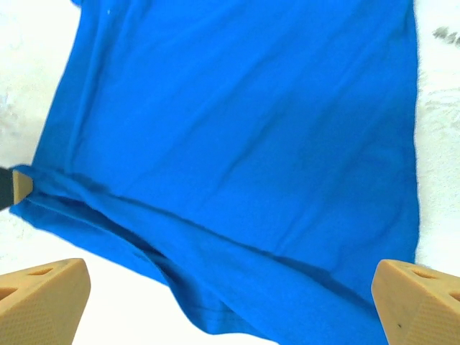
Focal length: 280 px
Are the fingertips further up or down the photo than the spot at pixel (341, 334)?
Up.
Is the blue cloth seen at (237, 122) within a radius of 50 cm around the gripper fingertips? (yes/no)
Yes.
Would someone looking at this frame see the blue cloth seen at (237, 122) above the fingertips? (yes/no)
Yes.
